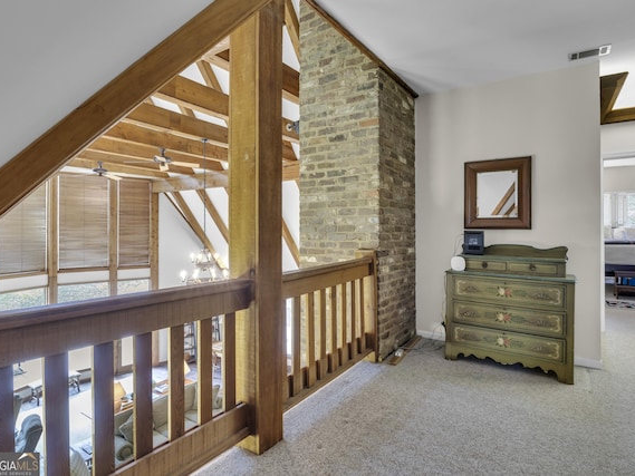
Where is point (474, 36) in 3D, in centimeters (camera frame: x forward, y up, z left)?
(267, 155, -121)

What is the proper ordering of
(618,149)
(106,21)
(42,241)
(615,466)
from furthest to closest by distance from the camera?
(42,241) → (618,149) → (615,466) → (106,21)

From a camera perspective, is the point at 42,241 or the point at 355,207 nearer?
the point at 355,207

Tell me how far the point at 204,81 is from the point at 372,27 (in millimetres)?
4016

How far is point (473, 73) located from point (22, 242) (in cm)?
839

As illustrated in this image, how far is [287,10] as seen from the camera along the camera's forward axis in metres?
3.74

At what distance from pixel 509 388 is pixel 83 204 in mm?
8737

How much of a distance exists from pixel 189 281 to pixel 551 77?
5.34 metres

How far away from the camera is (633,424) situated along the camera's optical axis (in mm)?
2079

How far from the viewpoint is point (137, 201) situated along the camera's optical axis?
8.87 meters

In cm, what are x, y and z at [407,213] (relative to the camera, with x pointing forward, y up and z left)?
(360, 25, -93)

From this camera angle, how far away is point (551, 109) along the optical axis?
10.4 feet

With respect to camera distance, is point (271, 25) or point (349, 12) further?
point (349, 12)

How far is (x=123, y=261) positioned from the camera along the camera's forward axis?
8791 mm

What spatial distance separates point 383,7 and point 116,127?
4171mm

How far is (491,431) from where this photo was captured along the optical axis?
6.64 feet

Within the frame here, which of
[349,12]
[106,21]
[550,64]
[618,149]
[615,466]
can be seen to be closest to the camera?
[106,21]

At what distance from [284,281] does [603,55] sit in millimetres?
3249

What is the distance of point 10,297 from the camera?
702 centimetres

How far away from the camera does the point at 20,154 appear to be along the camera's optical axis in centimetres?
101

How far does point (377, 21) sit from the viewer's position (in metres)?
2.52

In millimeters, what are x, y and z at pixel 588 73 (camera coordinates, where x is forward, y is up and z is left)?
(3020, 1441, -2368)

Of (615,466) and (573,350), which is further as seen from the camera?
(573,350)
